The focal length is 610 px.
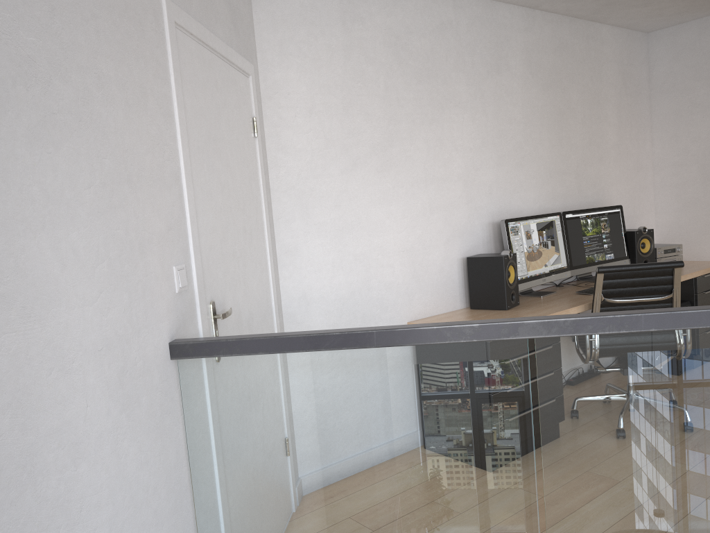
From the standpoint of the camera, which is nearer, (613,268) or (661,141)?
(613,268)

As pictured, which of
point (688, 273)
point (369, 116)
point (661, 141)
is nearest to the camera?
point (369, 116)

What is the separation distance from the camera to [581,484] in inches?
65.9

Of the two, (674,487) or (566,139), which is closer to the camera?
(674,487)

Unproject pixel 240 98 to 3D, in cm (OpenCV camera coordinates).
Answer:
(-49, -72, 263)

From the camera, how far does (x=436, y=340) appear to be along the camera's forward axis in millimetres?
1660

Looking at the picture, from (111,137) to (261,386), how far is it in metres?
0.78

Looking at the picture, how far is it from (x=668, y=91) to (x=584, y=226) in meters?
1.66

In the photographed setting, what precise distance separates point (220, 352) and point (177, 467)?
1.15 feet

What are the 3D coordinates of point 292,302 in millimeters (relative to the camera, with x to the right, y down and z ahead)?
(-317, 184, 3101)

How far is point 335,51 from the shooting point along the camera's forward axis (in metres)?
3.24

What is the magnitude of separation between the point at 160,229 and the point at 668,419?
148cm

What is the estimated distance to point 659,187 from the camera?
17.5 ft

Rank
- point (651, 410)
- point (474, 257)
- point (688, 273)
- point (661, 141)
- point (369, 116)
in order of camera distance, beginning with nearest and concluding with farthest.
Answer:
1. point (651, 410)
2. point (369, 116)
3. point (474, 257)
4. point (688, 273)
5. point (661, 141)

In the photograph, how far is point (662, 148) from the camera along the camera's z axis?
527 cm

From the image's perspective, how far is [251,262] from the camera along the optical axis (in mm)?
2602

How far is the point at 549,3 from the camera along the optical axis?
4166 millimetres

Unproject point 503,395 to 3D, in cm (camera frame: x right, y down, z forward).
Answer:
(40, 35, 167)

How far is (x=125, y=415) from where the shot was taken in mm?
1487

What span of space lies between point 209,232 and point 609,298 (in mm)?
2444

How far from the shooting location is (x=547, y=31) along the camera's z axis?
437cm

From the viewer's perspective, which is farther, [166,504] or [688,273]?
[688,273]

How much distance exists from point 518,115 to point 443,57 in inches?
30.6
